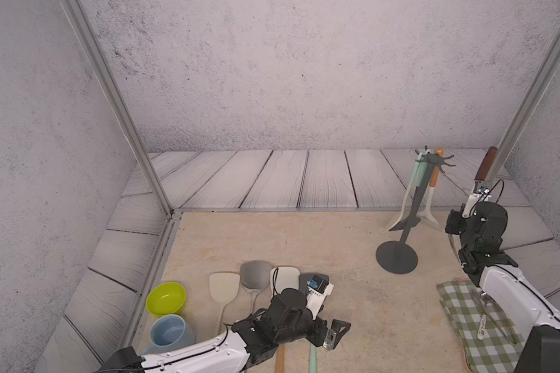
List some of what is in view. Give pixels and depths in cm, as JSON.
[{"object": "lime green bowl", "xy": [166, 298], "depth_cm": 97.8}]
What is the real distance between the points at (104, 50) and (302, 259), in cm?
80.6
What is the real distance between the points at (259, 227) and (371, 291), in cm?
46.3
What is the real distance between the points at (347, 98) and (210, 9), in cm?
42.0
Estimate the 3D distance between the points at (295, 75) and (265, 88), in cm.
9.3
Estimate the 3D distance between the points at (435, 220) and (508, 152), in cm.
35.6
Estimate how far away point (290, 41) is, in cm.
83.6
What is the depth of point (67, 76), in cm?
75.5
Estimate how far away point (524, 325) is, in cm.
50.1
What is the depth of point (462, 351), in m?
0.868
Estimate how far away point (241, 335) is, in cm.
59.7
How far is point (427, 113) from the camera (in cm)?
98.6
